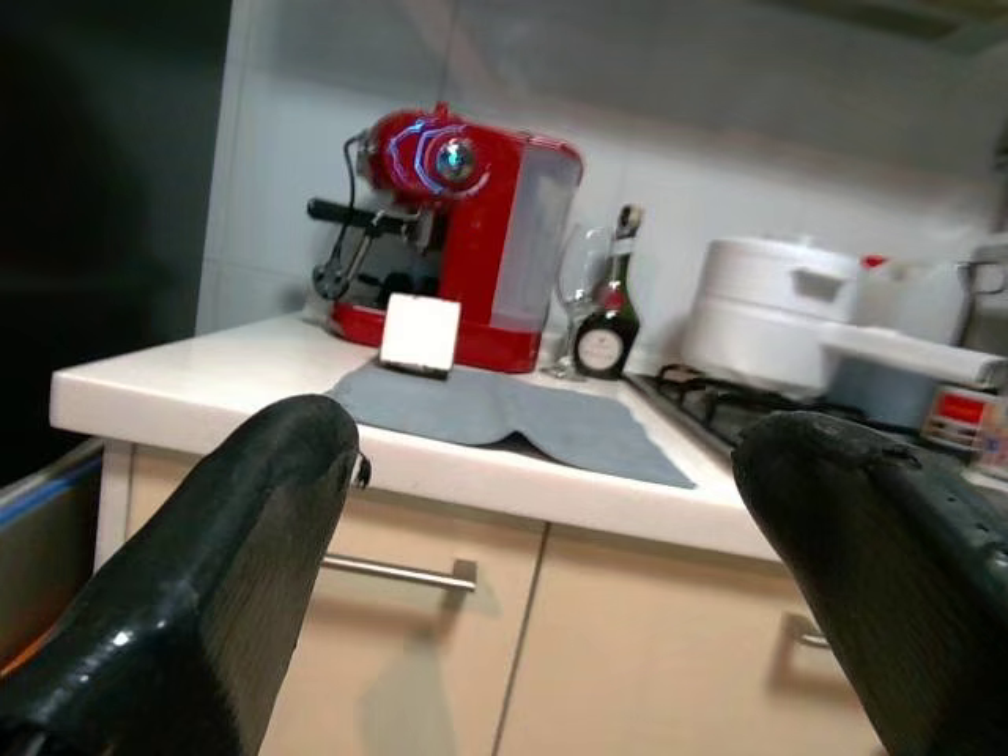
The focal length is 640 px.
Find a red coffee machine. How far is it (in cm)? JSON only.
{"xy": [481, 196], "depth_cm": 74.5}
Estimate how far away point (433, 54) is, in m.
0.918
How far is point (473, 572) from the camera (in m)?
0.467
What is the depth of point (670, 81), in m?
0.930
